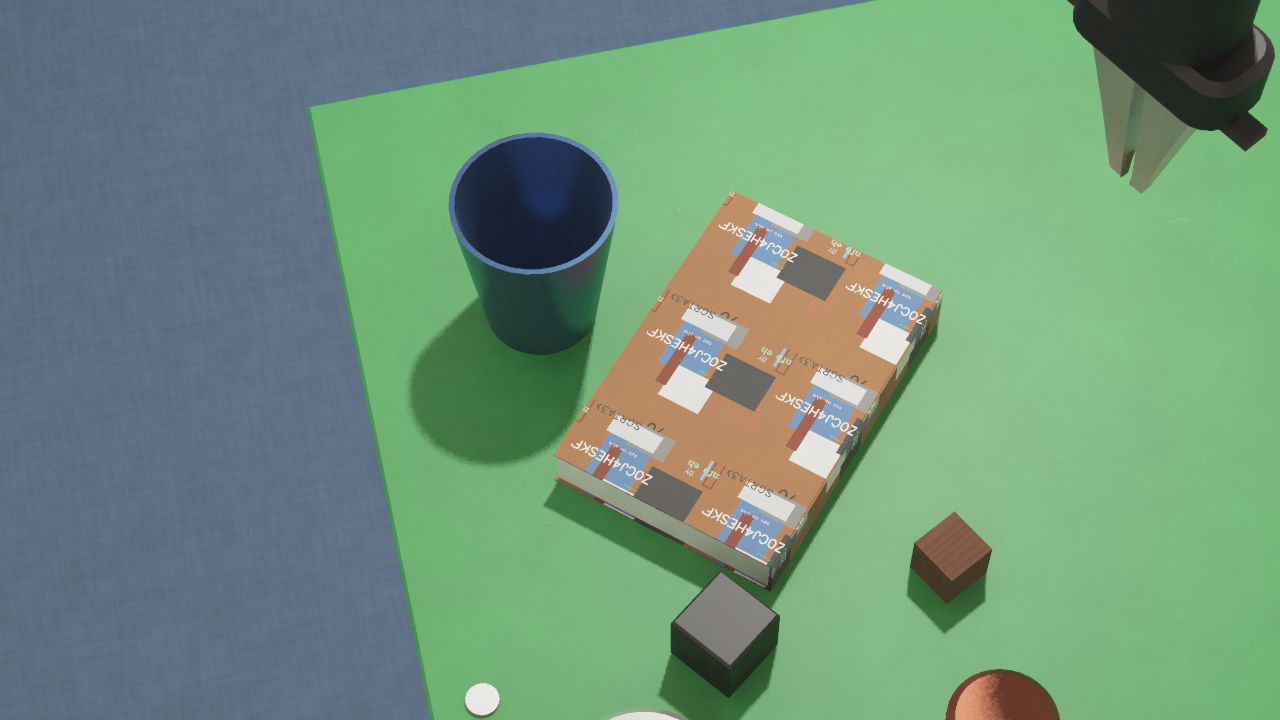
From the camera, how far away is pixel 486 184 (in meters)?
1.429

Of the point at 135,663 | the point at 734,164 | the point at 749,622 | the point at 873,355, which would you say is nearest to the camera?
the point at 749,622

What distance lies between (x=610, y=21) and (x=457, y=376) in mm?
1088

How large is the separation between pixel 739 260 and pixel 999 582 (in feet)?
0.757

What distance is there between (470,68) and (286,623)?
23.04 inches

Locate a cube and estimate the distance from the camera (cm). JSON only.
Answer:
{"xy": [950, 557], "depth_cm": 137.3}

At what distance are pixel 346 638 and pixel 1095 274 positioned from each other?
2.931 feet

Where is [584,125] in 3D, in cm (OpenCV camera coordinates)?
(-3.3, -13.8, 154.8)

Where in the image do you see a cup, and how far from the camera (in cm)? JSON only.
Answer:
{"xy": [536, 227], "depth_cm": 147.4}

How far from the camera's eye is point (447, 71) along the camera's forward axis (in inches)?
97.20

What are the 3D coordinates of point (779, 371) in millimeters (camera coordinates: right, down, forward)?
(76, 6, 1430)

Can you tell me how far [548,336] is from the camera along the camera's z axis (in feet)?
4.748

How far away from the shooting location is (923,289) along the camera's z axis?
145.5cm

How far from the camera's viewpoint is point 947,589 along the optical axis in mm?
1378

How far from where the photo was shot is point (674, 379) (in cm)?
142.8

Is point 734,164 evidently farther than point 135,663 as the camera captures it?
No

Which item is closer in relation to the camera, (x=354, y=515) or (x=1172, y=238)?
(x=1172, y=238)

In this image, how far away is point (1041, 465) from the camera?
4.699ft

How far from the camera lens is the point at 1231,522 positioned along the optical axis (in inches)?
55.67
